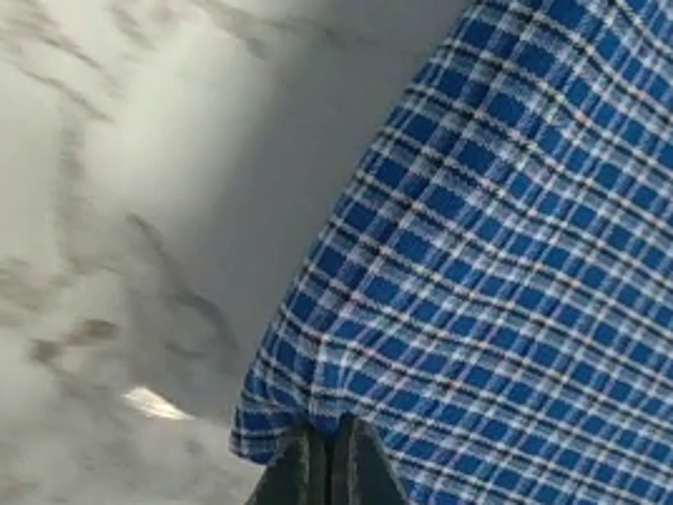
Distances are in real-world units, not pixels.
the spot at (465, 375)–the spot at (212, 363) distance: 4.5 cm
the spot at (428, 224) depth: 13.9 cm
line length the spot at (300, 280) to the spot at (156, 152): 3.2 cm
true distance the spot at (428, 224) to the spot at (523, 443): 4.4 cm
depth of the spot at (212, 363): 16.7 cm
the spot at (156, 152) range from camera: 15.3 cm
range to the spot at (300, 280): 14.1 cm
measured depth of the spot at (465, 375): 14.9 cm
